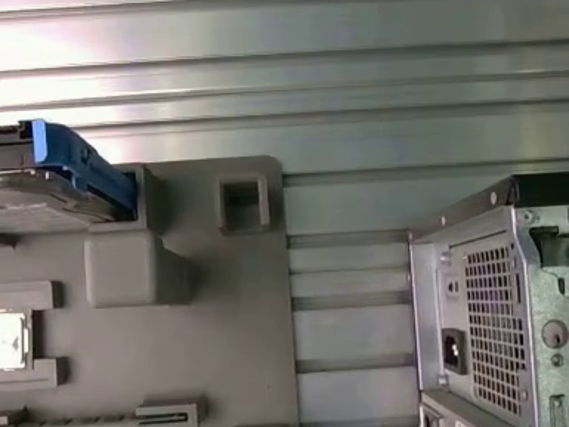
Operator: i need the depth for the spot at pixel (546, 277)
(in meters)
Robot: Close to 0.201 meters.
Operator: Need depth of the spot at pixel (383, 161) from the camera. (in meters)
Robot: Somewhere near 0.381 meters.
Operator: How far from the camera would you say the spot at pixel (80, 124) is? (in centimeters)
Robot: It's roughly 38.3 centimeters from the lens.
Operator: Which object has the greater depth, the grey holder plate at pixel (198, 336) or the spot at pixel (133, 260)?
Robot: My answer is the grey holder plate at pixel (198, 336).
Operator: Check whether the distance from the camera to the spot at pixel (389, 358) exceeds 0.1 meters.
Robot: Yes
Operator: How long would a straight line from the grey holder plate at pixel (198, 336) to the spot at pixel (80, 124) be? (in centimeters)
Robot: Somewhere around 15.6 centimeters.
